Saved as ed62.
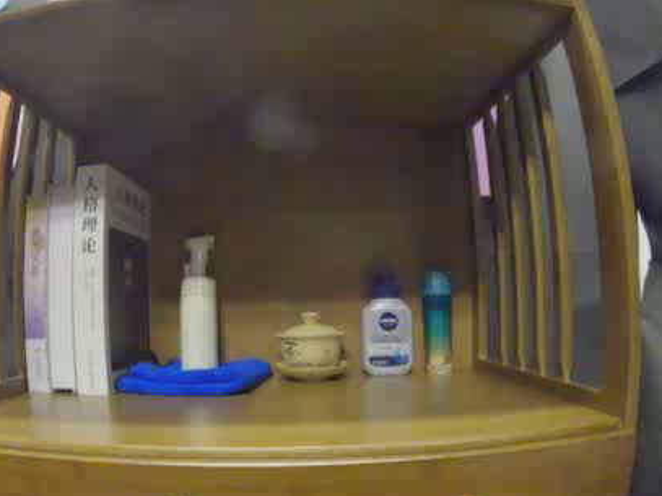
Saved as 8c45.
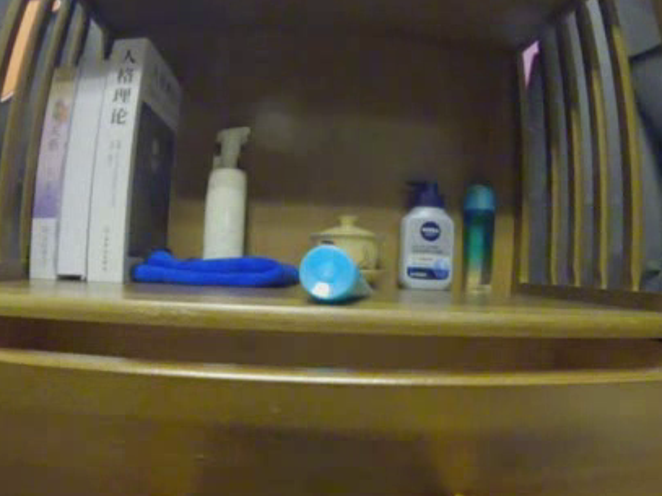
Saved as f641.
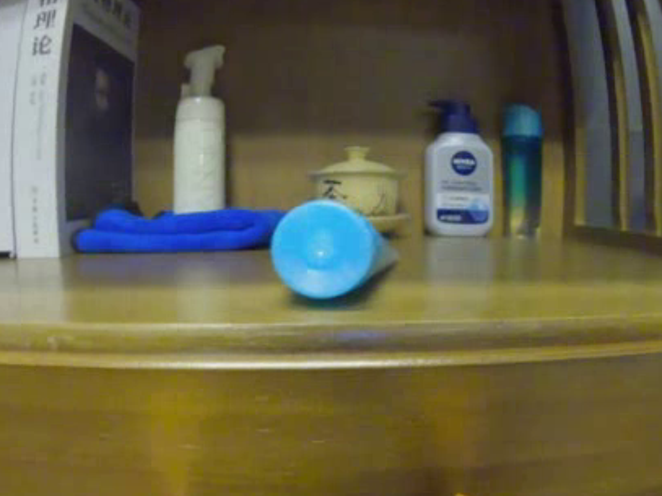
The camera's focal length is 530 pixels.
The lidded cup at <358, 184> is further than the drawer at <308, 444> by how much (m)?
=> 0.277 m
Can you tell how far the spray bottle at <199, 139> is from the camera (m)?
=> 0.424 m
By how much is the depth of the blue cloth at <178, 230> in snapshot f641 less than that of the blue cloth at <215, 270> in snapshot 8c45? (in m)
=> 0.121 m
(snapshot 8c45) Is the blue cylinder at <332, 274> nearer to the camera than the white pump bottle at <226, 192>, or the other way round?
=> the blue cylinder
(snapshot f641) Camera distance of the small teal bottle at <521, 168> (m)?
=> 0.467 m
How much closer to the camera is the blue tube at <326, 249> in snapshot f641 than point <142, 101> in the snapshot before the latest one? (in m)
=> 0.298 m
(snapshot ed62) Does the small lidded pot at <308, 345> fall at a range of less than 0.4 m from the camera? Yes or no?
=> no
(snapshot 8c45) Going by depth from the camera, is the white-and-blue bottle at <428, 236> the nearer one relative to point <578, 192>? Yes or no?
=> no
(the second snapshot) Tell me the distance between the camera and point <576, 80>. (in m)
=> 0.473 m
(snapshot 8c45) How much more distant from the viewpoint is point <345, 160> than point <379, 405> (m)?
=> 0.482 m
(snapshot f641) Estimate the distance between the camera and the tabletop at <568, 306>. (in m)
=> 0.150 m
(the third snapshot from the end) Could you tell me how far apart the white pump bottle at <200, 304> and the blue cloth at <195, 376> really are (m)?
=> 0.133 m
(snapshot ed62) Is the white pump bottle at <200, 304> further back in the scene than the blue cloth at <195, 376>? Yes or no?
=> yes
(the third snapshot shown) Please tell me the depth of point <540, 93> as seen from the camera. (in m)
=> 0.473 m
